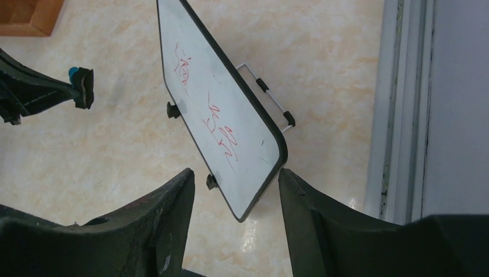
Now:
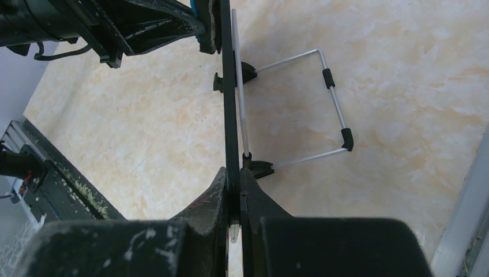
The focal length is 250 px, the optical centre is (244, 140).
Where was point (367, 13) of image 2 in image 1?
[285, 28]
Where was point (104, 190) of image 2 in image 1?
hidden
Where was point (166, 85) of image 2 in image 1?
[123, 110]
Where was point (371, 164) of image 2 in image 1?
[315, 134]
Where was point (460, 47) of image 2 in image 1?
[349, 46]
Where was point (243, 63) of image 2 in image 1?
hidden
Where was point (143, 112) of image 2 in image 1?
[104, 139]
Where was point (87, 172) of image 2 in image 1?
[49, 214]
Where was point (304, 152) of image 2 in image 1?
hidden
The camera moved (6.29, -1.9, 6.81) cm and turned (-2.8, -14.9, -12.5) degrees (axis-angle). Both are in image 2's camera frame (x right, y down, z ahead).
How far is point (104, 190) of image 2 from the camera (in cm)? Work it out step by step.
In image 1: hidden, so can't triangulate
Depth by eye: about 49.6 cm
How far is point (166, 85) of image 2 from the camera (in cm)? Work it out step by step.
In image 1: (123, 110)
Lens distortion: small
Without the rotation = (123, 110) rotated by (2.8, 14.9, 12.5) degrees = (204, 83)
Disparity in x = 204 - 166 = 38 px
Pixels from centre = 204 - 244 = -40 px
Depth = (focal length * move right - pixels from centre * move ahead) / disparity = (250 * 6.29 - (-40) * 6.81) / 38 = (1572.5 - (-272.4)) / 38 = 1844.9 / 38 = 48.6 cm
